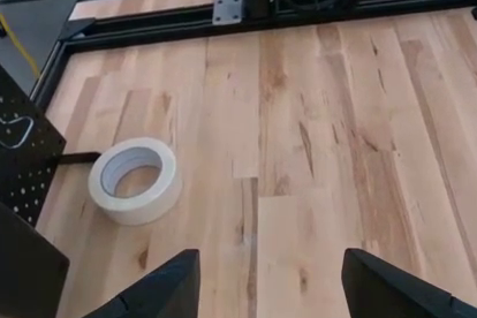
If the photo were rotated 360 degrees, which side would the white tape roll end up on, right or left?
Left.
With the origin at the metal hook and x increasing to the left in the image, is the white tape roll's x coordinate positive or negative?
Negative.
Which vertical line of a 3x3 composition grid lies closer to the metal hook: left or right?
Left.
